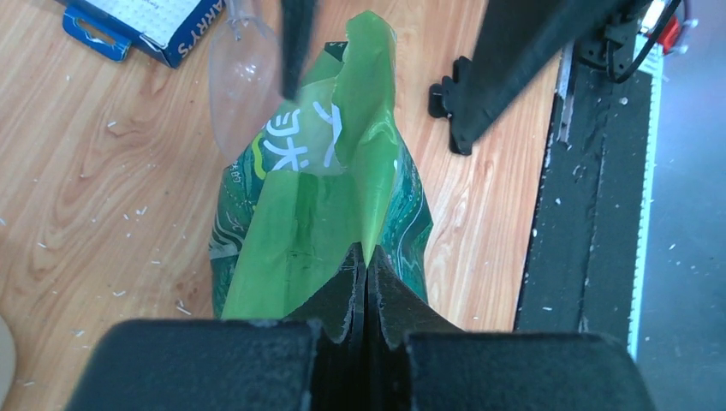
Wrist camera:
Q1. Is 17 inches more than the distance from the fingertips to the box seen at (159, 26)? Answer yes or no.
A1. yes

